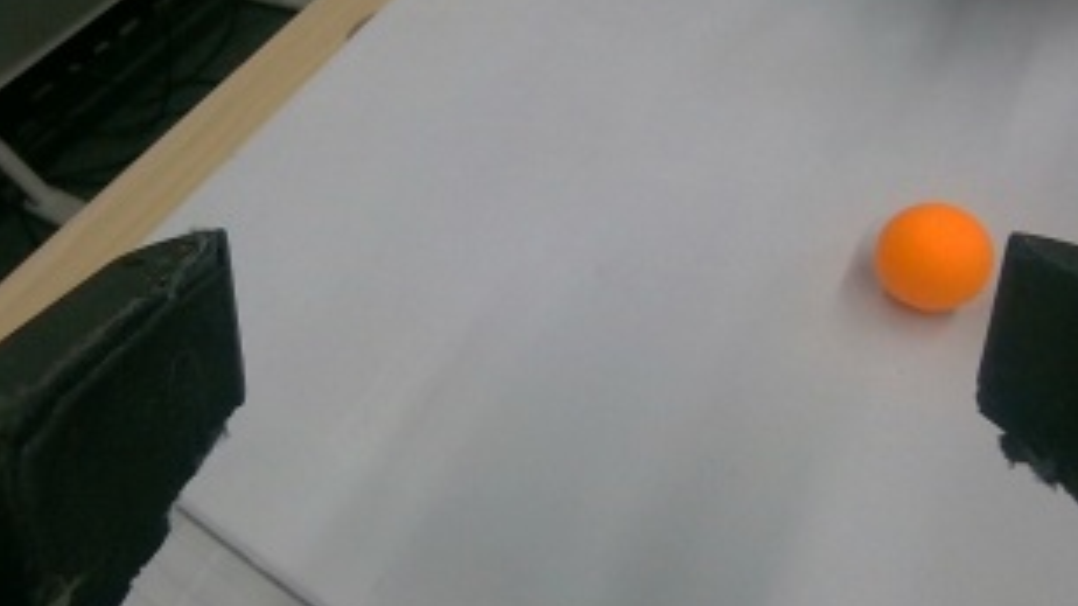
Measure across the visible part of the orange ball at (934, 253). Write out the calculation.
Real size ≈ 3.8 cm
Edge pixels: (934, 204), (934, 310)
Size in pixels = 310 - 204 = 106 px
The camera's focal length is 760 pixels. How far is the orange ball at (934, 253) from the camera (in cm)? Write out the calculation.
Depth = focal length · real size / size in pixels = 760 · 3.8 / 106 = 27.2 cm
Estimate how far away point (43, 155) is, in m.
1.758
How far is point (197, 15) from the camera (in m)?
2.057
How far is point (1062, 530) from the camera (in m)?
0.238
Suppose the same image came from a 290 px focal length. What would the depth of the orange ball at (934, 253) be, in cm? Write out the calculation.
Depth = focal length · real size / size in pixels = 290 · 3.8 / 106 = 10.4 cm
